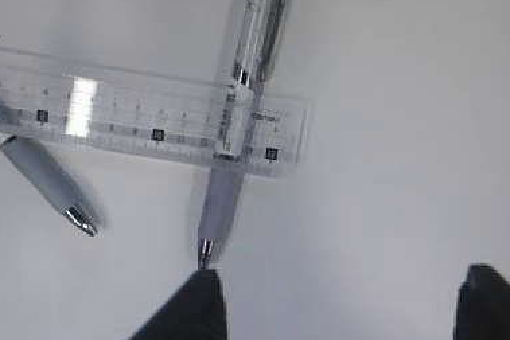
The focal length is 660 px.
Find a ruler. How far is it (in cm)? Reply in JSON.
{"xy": [66, 102], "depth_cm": 29.2}
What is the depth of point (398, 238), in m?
0.307
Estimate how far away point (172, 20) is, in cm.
29.5
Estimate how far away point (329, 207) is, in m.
0.305
